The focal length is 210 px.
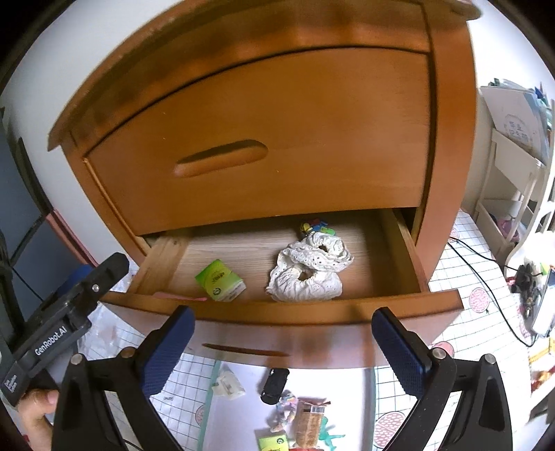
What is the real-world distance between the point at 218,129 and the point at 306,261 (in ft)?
0.546

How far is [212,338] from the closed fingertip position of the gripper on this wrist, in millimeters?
108

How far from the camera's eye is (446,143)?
0.434 feet

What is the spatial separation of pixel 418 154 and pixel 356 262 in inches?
6.58

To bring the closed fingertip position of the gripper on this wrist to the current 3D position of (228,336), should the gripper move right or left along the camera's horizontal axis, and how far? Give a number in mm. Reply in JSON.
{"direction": "left", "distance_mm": 49}

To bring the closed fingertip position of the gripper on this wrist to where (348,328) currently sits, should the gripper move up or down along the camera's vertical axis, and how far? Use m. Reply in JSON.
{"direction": "down", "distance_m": 0.021}

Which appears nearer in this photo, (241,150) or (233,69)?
(233,69)

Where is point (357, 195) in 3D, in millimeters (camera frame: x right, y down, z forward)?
(74, -47, 196)

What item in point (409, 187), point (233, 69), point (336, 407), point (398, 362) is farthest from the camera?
point (336, 407)

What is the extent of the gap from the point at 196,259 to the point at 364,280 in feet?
0.900

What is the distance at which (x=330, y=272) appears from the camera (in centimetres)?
24.4

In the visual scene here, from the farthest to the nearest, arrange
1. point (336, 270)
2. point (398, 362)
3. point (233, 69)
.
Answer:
point (336, 270), point (233, 69), point (398, 362)

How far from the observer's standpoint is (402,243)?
21.0 centimetres

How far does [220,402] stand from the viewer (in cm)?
31.6

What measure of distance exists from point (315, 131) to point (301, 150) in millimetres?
22

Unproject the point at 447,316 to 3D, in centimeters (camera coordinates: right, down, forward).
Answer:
(12.1, 5.3, 11.4)

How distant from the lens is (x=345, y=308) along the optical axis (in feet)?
0.450

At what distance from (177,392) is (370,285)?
17.30 inches

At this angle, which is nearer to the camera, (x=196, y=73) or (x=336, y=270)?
(x=196, y=73)

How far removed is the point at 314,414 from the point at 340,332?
0.245 meters

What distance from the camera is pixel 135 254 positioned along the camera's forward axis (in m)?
0.311

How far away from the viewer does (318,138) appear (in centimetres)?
16.4

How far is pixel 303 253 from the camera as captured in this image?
24.6 cm

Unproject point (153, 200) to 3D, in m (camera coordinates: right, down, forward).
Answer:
(-0.163, -0.056, 0.234)

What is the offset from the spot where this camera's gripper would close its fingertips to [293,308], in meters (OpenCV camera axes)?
(0.008, 0.010, 0.018)

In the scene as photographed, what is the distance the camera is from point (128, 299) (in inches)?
7.67

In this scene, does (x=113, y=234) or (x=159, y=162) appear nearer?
(x=159, y=162)
